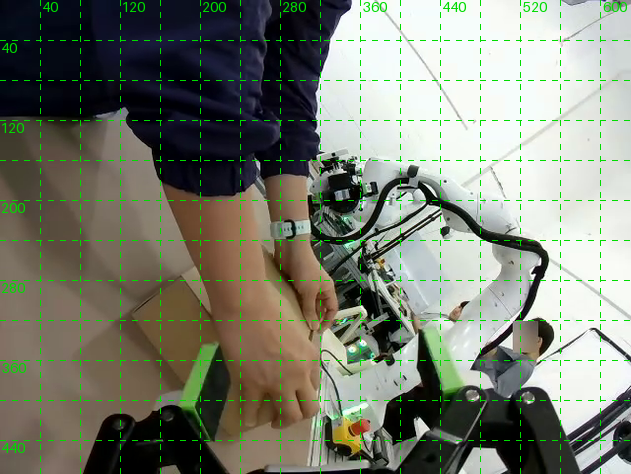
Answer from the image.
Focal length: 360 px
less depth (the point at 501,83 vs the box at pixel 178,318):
The box at pixel 178,318
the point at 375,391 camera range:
0.898m
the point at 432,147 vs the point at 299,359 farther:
The point at 432,147
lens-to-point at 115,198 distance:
0.419m
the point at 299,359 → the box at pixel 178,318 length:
0.123m
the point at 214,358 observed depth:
0.137m
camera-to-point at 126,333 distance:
0.321m
